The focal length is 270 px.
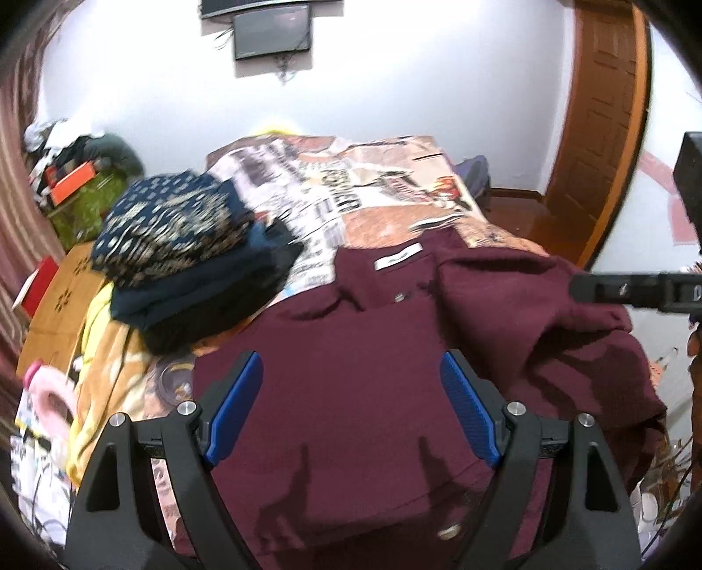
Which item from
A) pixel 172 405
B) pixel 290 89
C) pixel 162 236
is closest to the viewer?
pixel 162 236

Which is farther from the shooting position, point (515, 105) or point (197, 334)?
point (515, 105)

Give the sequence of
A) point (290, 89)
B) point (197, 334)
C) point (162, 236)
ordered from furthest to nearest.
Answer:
point (290, 89) → point (197, 334) → point (162, 236)

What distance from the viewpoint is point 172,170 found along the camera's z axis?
125.3cm

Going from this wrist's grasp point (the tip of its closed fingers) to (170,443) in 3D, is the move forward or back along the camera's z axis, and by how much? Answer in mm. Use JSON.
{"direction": "back", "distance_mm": 80}

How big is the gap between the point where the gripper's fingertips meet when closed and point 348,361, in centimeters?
12.6

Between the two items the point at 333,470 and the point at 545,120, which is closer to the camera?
the point at 333,470

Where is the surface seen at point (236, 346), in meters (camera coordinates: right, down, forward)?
(-0.142, 0.079, 0.305)

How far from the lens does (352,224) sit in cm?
43.3

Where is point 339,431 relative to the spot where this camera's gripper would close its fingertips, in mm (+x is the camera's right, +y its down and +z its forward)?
(-10, 83, 60)

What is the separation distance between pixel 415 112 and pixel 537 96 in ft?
3.47

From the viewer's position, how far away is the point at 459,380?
9.1 centimetres

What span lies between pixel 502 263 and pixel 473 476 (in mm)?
205

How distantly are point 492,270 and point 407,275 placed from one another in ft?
0.36

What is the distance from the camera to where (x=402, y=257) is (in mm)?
361

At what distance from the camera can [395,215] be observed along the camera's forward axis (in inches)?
17.04

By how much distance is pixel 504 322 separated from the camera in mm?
192

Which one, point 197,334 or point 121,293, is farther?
point 197,334

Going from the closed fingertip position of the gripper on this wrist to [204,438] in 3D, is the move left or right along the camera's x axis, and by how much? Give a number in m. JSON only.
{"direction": "left", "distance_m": 0.042}

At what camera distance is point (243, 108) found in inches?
45.00

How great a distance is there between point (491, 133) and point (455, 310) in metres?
1.87

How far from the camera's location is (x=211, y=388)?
0.08 metres

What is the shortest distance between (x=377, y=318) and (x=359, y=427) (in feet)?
0.40

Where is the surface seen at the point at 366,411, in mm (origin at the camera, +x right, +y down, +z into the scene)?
(12, 106, 203)

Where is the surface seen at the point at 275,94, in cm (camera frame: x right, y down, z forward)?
(-40.5, -100.2, 113.8)

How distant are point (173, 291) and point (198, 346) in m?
0.11

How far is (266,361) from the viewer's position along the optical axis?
0.27 meters
